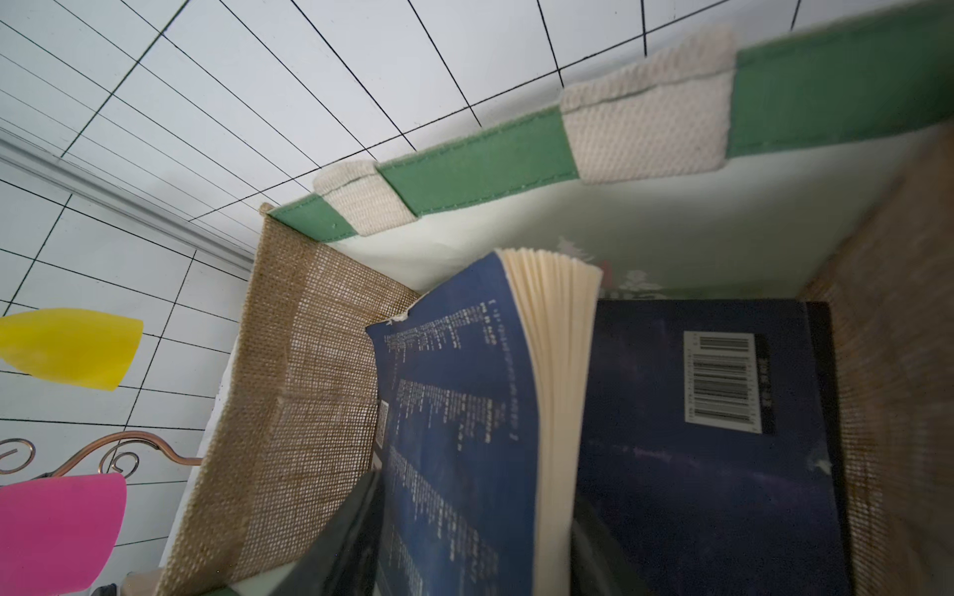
**Question:** Is the target, the barcode at (724, 383), left or right of where the fingers are?
**Answer:** right

**Question:** How far ahead of the fingertips, along the gripper's axis, is the barcode at (724, 383)? [cm] Round it.
**Answer:** ~5 cm

